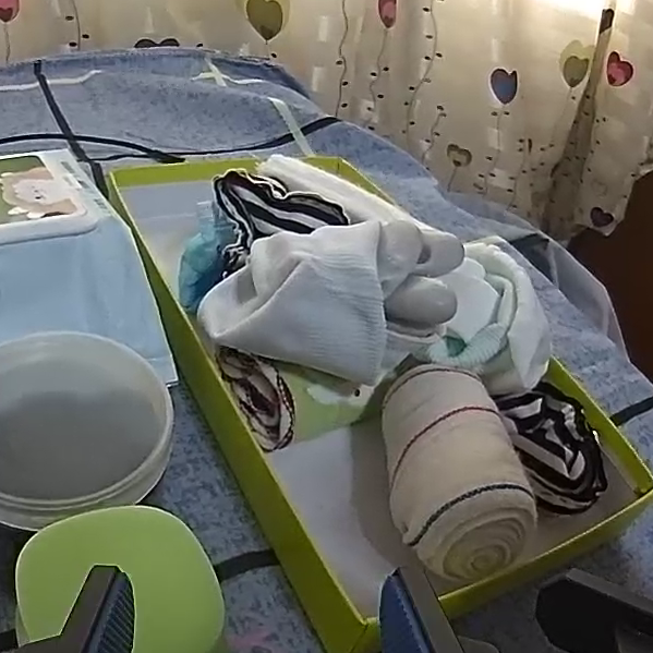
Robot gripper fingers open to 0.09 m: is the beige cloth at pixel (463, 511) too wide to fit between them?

Nope

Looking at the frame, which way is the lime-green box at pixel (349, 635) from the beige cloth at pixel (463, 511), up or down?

Down

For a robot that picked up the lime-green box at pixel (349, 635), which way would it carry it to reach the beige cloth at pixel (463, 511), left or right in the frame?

Right

